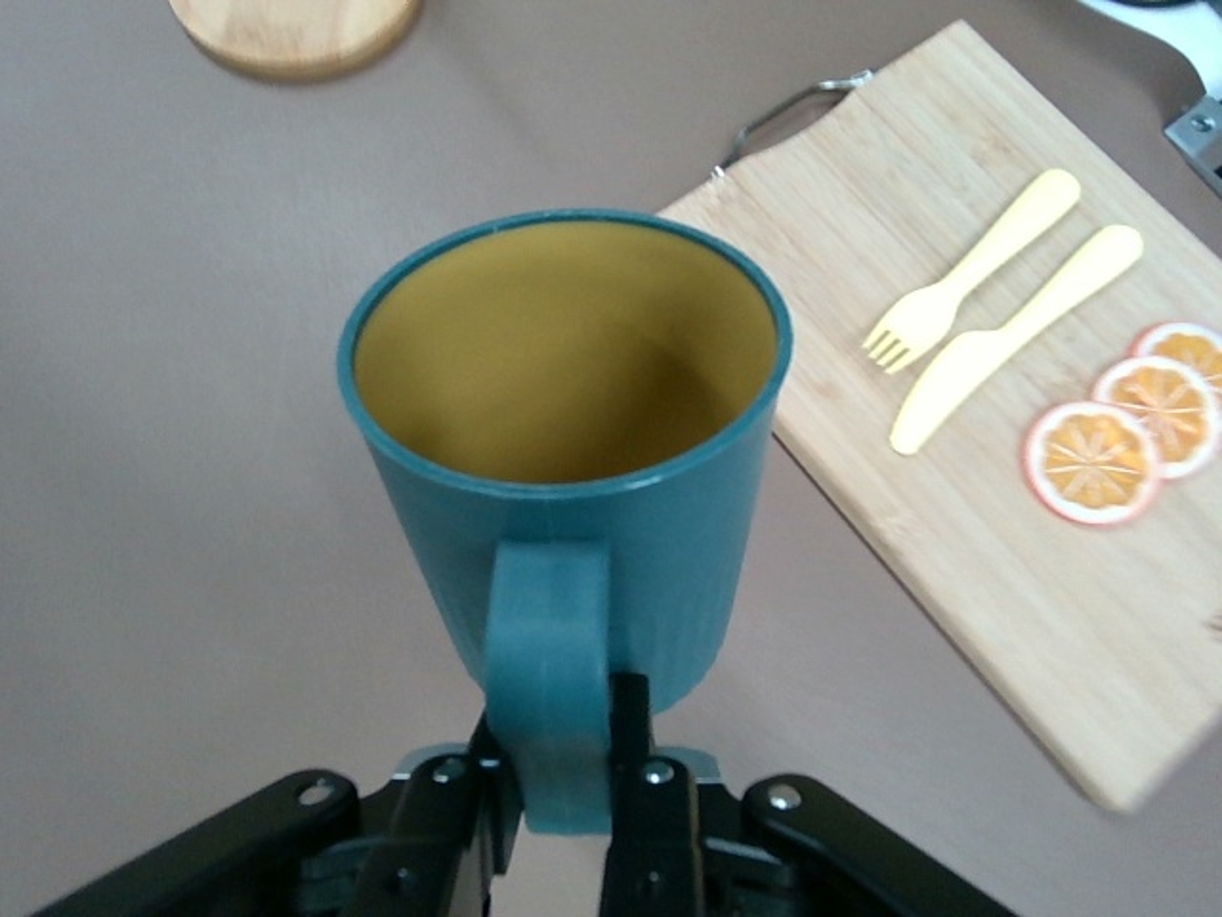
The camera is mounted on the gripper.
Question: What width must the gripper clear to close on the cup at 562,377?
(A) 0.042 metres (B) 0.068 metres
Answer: B

